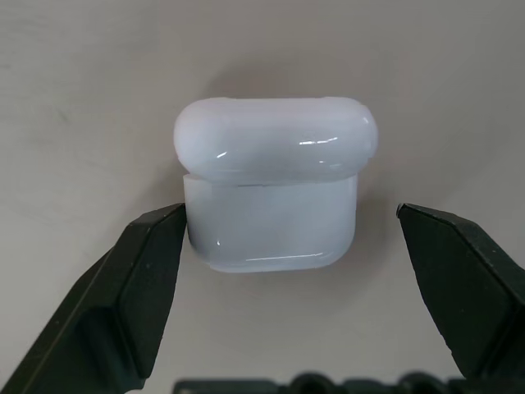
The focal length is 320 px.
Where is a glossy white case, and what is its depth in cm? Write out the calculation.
Pixel: (276, 185)
Opposite edges: (184, 185), (357, 185)
Apparent size = 357 - 184 = 173 px
Physical size ≈ 4.6 cm
Distance = focal length × physical size / apparent size = 320 × 4.6 / 173 = 8.5 cm
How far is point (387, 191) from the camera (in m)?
0.10
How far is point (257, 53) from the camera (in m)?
0.09
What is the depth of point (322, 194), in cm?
8.5
